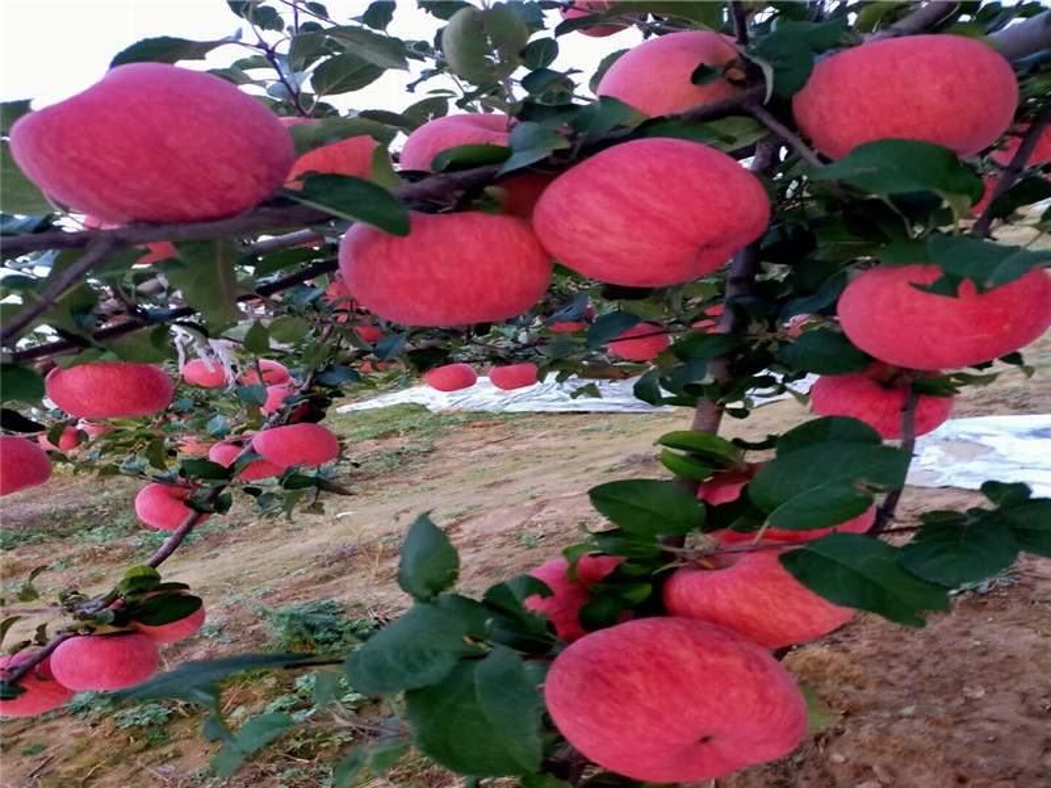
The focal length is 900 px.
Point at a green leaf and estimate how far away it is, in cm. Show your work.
Pixel: (903, 170)
Edges: (809, 168), (980, 180)
Size in pixels = √((980 - 809)² + (180 - 168)²) = 171 px
Physical size ≈ 6.0 cm
Depth = focal length × physical size / size in pixels = 900 × 6.0 / 171 = 31.6 cm
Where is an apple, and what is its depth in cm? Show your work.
Pixel: (155, 147)
Edges: (11, 145), (292, 150)
Size in pixels = √((292 - 11)² + (150 - 145)²) = 281 px
Physical size ≈ 9.3 cm
Depth = focal length × physical size / size in pixels = 900 × 9.3 / 281 = 29.8 cm
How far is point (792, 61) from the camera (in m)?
0.363
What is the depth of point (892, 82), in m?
0.358
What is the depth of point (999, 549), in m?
0.330
